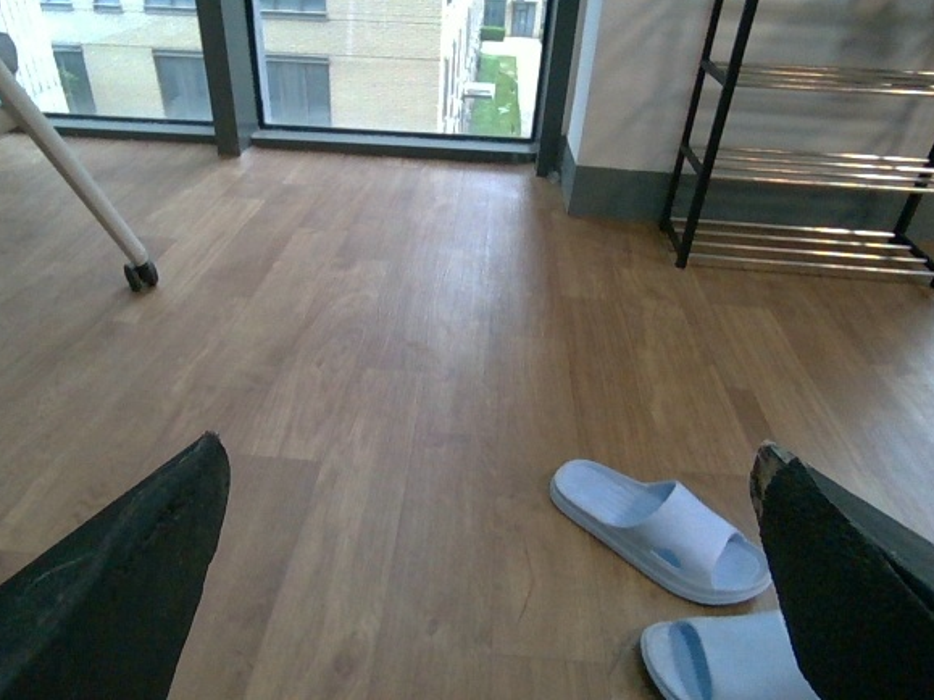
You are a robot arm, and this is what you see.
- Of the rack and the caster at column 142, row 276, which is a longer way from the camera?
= rack
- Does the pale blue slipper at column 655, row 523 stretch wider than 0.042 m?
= Yep.
